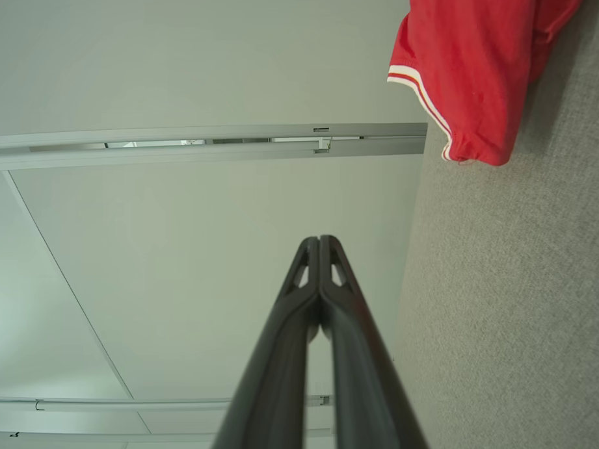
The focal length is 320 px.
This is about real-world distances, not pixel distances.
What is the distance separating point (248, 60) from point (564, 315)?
50.5 centimetres

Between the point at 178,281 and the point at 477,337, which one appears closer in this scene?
the point at 477,337

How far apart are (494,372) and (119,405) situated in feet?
3.391

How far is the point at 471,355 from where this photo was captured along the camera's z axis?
22.3cm

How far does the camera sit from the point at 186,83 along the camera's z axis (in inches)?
20.15

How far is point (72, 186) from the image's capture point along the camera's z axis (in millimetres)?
592

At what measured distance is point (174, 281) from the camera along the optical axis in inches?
26.90

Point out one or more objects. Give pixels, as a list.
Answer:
- garment [472,59]

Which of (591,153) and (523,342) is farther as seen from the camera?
(523,342)

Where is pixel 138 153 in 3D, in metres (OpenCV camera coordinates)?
(-0.281, -0.125, 0.565)

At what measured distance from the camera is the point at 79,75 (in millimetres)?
501

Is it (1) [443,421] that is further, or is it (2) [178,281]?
(2) [178,281]

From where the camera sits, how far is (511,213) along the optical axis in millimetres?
173

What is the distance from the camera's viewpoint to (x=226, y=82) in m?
0.511

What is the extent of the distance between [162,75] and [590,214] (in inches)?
22.04

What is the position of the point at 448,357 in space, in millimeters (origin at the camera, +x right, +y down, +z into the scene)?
(123, 110, 261)

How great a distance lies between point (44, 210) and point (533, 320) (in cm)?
76.9

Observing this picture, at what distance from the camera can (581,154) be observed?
12.8 centimetres
